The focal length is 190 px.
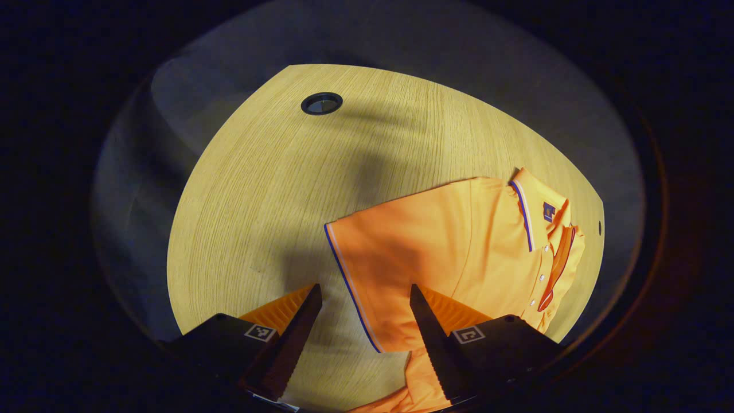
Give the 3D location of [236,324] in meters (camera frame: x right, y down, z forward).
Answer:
(-0.069, 0.070, 0.059)

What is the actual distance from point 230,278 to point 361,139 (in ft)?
0.716

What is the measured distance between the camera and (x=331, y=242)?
15.5 cm

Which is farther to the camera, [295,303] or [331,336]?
[331,336]

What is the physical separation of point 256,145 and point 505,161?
0.330 meters

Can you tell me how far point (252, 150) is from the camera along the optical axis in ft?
0.572

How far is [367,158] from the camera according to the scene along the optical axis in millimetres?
181

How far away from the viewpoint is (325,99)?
0.202 m

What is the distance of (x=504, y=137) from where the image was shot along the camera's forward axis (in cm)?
21.1

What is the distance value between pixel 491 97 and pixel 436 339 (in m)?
0.403

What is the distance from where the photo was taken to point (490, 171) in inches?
7.51

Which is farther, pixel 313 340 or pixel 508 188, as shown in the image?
pixel 508 188

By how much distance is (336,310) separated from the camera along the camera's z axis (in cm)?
14.0

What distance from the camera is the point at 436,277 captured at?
0.151m

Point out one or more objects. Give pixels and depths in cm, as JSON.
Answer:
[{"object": "black round grommet", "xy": [321, 103], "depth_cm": 20.0}]

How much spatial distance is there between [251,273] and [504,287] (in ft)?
0.887

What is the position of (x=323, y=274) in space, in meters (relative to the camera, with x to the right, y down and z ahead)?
(-0.038, 0.064, 0.148)

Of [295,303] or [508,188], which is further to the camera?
[508,188]
